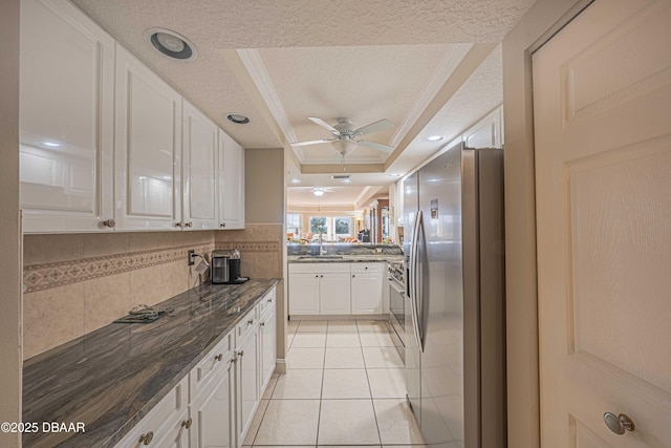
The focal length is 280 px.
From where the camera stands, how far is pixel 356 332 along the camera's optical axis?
372 cm

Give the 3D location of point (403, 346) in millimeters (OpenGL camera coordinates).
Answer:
(717, -1300, -2945)

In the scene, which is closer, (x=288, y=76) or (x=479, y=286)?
(x=479, y=286)

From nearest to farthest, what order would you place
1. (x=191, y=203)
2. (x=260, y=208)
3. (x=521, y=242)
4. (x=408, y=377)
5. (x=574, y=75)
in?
(x=574, y=75) < (x=521, y=242) < (x=191, y=203) < (x=408, y=377) < (x=260, y=208)

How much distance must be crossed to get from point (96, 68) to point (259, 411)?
2.30 m

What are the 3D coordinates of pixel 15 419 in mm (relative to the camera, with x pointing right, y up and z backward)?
(-581, -354, -504)

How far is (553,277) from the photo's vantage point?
98 centimetres

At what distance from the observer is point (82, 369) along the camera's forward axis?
3.33 feet

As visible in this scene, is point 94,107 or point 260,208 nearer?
point 94,107

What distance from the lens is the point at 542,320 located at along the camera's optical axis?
3.37ft

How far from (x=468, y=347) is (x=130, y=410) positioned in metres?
1.23

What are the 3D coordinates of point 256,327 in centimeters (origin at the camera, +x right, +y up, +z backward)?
(-57, -74, -199)

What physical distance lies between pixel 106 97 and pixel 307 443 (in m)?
2.18

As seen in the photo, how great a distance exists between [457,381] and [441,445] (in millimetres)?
495

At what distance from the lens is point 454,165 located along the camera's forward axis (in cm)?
126

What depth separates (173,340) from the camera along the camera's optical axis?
1260 millimetres

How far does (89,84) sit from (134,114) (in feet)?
0.77

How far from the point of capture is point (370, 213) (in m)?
10.6

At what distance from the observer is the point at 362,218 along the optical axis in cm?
1365

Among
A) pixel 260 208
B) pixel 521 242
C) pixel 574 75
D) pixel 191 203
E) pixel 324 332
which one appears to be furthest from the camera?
pixel 324 332

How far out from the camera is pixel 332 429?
6.33ft

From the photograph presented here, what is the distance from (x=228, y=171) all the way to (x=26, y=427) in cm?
192

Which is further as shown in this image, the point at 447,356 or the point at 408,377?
the point at 408,377
